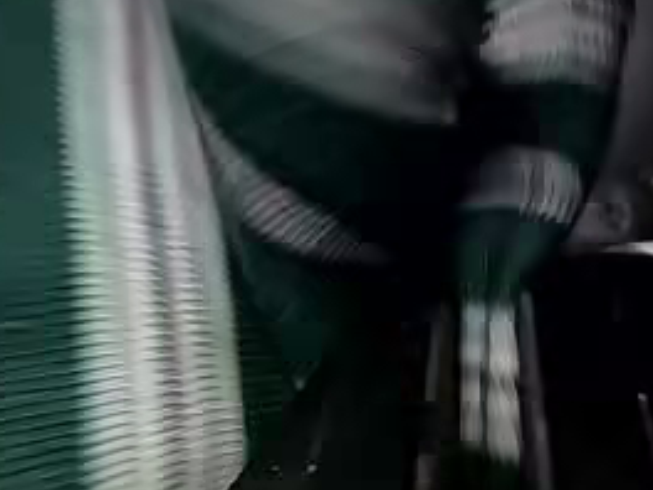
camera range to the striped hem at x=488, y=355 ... 80 millimeters.
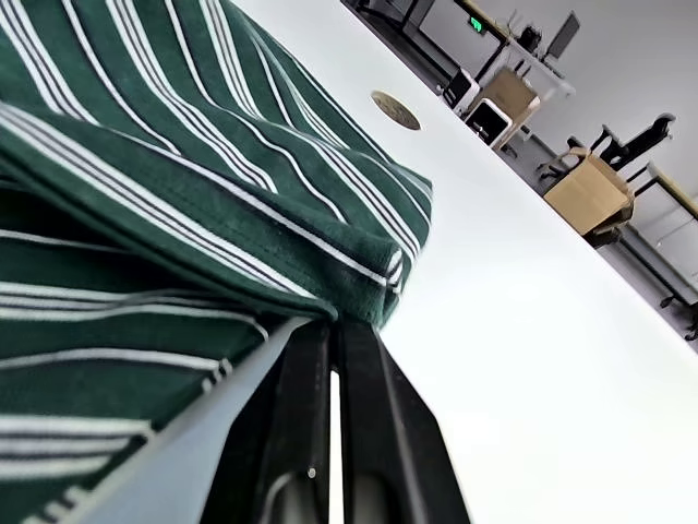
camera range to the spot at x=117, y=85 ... 155 millimeters.
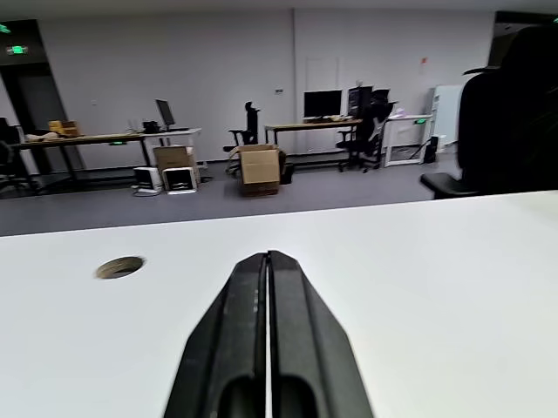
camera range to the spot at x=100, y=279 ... 302 millimeters.
